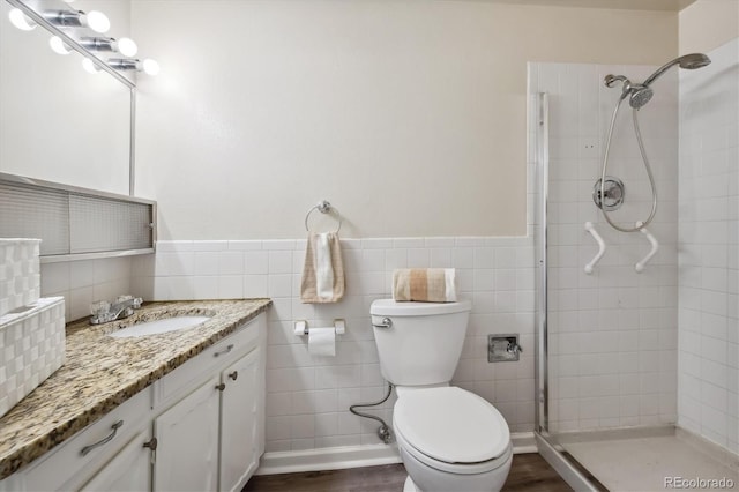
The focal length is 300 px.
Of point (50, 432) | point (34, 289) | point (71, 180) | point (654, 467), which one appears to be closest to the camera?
point (50, 432)

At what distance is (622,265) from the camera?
63.4 inches

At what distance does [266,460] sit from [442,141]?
1.82m

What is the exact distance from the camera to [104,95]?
4.32 feet

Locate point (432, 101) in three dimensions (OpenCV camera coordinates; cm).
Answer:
(33, -75, 156)

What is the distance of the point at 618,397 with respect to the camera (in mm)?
1619

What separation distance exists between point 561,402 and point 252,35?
2486 mm

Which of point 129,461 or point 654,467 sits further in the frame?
point 654,467

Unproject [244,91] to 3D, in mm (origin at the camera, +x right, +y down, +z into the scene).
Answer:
(-628, -773, 1509)

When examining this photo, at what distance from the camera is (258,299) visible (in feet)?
4.91

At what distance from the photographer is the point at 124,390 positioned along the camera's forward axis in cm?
64

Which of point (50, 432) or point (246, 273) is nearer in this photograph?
point (50, 432)

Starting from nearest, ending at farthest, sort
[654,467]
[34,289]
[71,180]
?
[34,289] → [71,180] → [654,467]

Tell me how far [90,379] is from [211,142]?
1.16 meters

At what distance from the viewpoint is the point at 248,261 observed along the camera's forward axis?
1.50 metres

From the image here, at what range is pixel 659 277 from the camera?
162 centimetres

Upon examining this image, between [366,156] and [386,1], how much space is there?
0.80 metres

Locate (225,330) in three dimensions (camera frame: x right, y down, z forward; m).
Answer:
(-0.50, 0.30, 1.05)

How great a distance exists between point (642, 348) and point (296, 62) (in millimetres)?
2362

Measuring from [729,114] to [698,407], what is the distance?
4.79ft

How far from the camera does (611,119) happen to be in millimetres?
1591

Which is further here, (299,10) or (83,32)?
(299,10)

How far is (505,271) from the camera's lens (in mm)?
1585
